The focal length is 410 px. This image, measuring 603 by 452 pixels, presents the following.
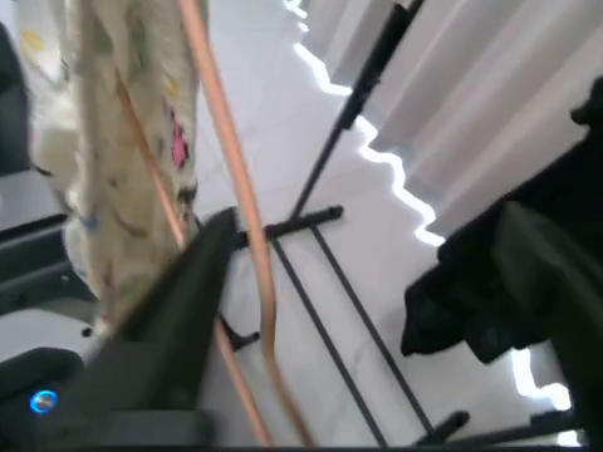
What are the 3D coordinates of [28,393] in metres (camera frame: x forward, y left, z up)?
(0.322, 0.205, -0.126)

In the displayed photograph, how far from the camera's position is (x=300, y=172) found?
1408 mm

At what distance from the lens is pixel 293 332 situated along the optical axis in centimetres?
113.5

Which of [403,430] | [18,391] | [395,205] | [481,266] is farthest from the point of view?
[395,205]

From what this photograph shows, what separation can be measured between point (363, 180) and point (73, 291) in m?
1.20

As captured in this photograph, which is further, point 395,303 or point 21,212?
point 395,303

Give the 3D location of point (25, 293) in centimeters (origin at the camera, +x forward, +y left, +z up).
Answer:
(35.3, 22.6, -5.5)

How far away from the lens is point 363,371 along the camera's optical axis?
112.8 cm

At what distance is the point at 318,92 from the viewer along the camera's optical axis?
5.281ft

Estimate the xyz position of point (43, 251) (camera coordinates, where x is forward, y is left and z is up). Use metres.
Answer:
(0.362, 0.217, -0.022)

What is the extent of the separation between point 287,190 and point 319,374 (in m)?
0.59

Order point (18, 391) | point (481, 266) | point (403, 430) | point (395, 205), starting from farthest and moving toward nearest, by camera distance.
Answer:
1. point (395, 205)
2. point (403, 430)
3. point (481, 266)
4. point (18, 391)

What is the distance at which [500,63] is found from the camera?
45.04 inches

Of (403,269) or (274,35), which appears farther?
(274,35)

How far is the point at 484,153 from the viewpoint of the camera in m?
1.29

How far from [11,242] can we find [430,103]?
4.412 feet

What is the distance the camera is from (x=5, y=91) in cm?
40.7

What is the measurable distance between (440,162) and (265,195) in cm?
64.4

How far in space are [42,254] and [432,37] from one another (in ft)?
4.38

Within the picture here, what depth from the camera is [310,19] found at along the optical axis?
1.80m

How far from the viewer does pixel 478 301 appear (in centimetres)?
61.0

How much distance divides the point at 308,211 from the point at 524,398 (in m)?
0.89
